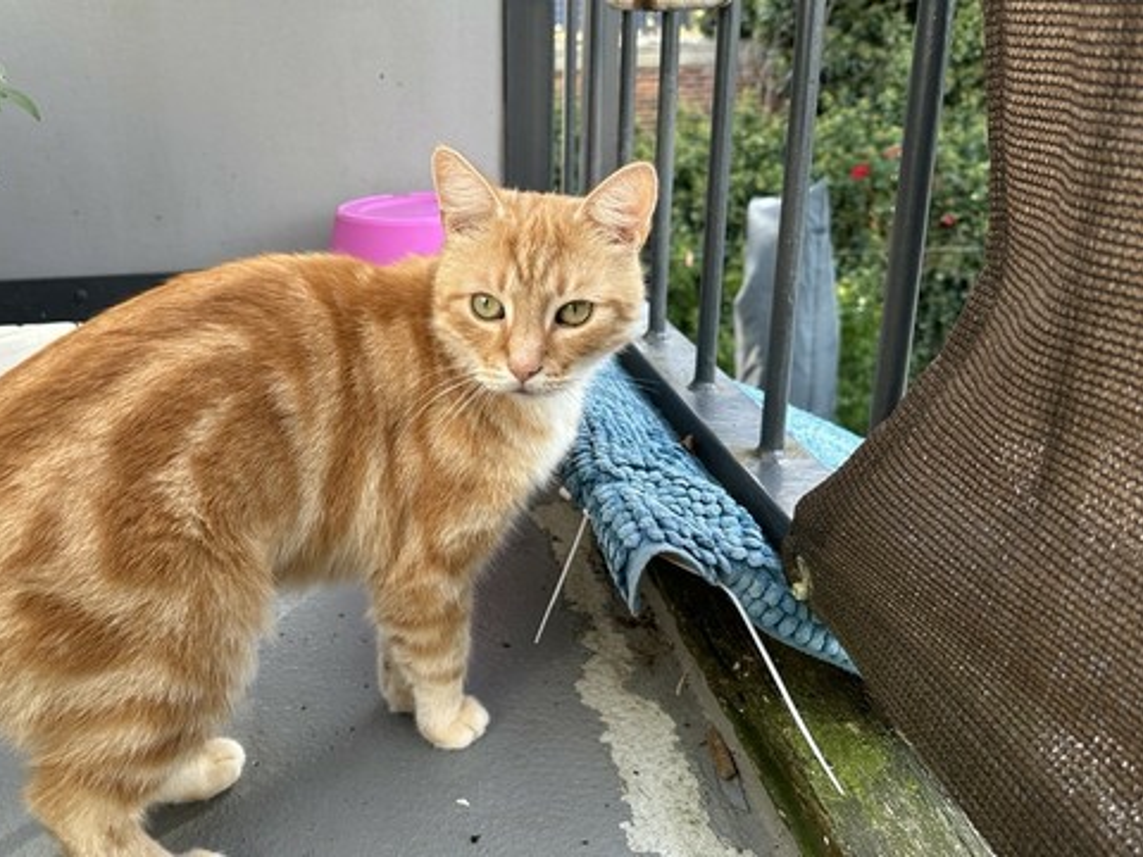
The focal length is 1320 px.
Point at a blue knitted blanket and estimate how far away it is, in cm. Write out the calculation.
Position in the image: (686, 510)
Edge pixels: (582, 427), (856, 670)
Size in the image = √((856 − 582)² + (670 − 427)²) = 366 px
Real size ≈ 27.8 cm
Distance = focal length × real size / size in the image = 1320 × 27.8 / 366 = 100.3 cm
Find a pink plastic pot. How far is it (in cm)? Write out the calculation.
Position in the image: (389, 227)
Edge pixels: (334, 232), (439, 222)
Size in the image = √((439 − 334)² + (232 − 222)²) = 105 px
Real size ≈ 12.0 cm
Distance = focal length × real size / size in the image = 1320 × 12.0 / 105 = 150.9 cm
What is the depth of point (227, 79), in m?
1.582
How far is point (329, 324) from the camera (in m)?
0.967
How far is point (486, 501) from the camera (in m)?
0.977
